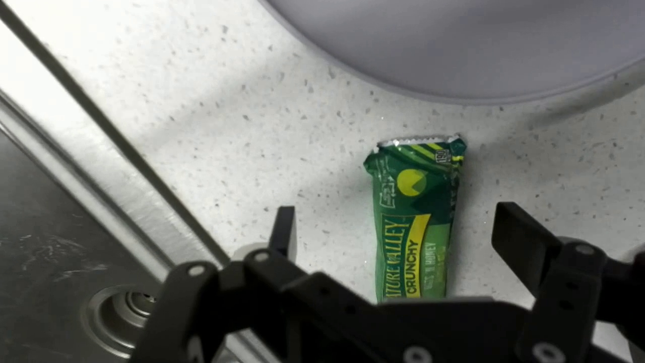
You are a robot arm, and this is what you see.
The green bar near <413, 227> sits 19 cm from the camera.
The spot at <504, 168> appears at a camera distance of 20 cm.
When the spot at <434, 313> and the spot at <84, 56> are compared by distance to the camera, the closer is the spot at <434, 313>.
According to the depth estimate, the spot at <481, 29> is 17 cm from the camera.
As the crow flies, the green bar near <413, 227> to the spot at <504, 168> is 6 cm.
